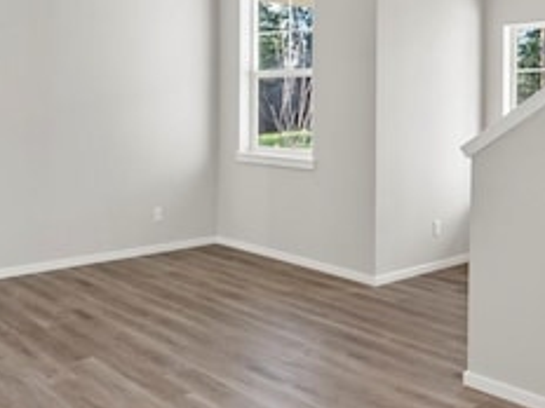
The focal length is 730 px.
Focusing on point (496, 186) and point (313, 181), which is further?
point (313, 181)

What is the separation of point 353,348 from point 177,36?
3.06 meters

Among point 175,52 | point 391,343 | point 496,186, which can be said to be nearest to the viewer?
point 496,186

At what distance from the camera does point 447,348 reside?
3.94 meters

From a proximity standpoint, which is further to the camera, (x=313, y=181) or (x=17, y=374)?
(x=313, y=181)

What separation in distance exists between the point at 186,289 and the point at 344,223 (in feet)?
4.00

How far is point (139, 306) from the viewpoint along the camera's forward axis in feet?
14.6

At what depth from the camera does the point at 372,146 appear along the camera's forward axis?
5051 millimetres

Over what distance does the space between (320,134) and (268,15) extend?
1.20 metres

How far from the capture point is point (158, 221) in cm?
589

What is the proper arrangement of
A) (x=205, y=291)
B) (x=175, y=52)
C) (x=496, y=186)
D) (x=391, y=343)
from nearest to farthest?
(x=496, y=186)
(x=391, y=343)
(x=205, y=291)
(x=175, y=52)

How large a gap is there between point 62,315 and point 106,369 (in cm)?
89

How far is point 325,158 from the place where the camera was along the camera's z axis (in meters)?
5.38

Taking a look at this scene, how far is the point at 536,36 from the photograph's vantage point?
5.61 metres

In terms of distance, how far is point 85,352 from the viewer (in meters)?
3.63

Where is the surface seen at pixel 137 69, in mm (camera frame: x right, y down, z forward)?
(-1073, -1064, 5574)

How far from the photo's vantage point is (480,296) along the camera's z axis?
340 cm

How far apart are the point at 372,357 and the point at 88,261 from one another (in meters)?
2.51

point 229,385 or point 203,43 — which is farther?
point 203,43

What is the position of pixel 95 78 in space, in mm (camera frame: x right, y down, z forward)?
(-1346, -947, 5307)

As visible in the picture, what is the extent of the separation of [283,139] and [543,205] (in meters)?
2.99

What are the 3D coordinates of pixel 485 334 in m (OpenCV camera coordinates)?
(0.89, 0.54, 3.40)

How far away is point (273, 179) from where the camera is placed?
5790 millimetres
